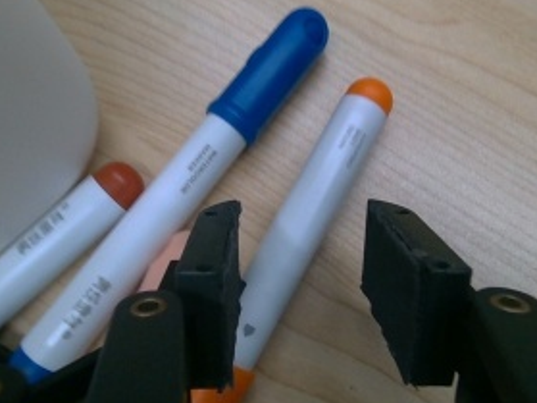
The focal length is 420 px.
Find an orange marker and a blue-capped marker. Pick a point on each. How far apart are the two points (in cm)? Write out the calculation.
Orange marker: pixel (312, 205), depth ≈ 11.4 cm
Blue-capped marker: pixel (197, 166), depth ≈ 11.7 cm
Gap across the image ≈ 3.4 cm
Depth gap = 11.7 − 11.4 = 0.3 cm
Straight-line distance = √(gap across the image² + depth gap²) = √(3.4² + 0.3²) = 3.4 cm
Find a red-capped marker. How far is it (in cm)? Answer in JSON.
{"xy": [24, 253], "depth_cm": 11.2}
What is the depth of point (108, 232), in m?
0.122
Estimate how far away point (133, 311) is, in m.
0.067
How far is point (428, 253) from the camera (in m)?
0.073
